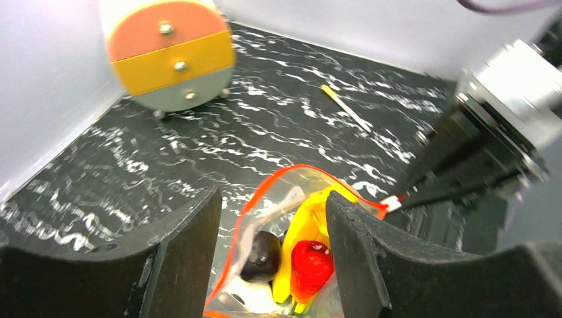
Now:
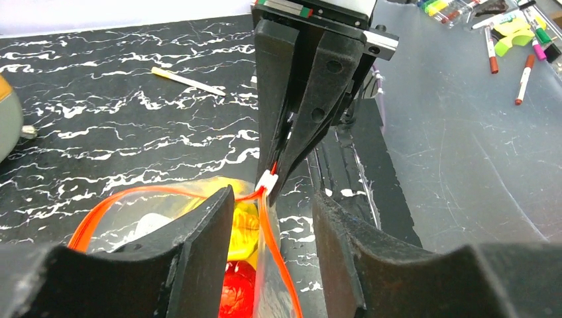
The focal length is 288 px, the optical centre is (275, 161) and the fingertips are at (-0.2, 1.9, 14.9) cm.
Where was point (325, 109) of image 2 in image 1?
[462, 184]
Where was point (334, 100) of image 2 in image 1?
[472, 183]
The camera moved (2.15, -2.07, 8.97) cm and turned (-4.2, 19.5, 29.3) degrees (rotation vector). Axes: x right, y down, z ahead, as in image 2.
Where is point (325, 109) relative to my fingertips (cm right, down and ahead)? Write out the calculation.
In image 1: (462, 184)
Lens distortion: small
With the camera's turn undone = (462, 184) rotated by (4.2, -19.5, -29.3) degrees = (333, 102)
Shift in x = 333 − 325 = 8 px, too small to triangulate
Depth by eye ≈ 16.3 cm
Right of the camera = (x − centre x) × depth ÷ focal length = (325 − 275) × 16.3 ÷ 288 = 2.8 cm
Down from the camera = (y − centre y) × depth ÷ focal length = (109 − 161) × 16.3 ÷ 288 = -2.9 cm
From the fingertips = (right, down, depth) − fingertips = (2.8, -2.9, 16.3) − (-0.2, 1.9, 14.9) = (3.0, -4.8, 1.4) cm
Would closing now pinch that exact spot? no
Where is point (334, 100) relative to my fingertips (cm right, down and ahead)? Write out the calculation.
In image 1: (472, 183)
Lens distortion: small
With the camera's turn undone = (472, 183) rotated by (4.2, -19.5, -29.3) degrees = (339, 98)
Shift in x = 339 − 334 = 5 px, too small to triangulate
Depth by eye ≈ 15.8 cm
Right of the camera = (x − centre x) × depth ÷ focal length = (334 − 275) × 15.8 ÷ 288 = 3.2 cm
Down from the camera = (y − centre y) × depth ÷ focal length = (100 − 161) × 15.8 ÷ 288 = -3.3 cm
From the fingertips = (right, down, depth) − fingertips = (3.2, -3.3, 15.8) − (-0.2, 1.9, 14.9) = (3.4, -5.2, 0.9) cm
Would closing now pinch that exact spot? no
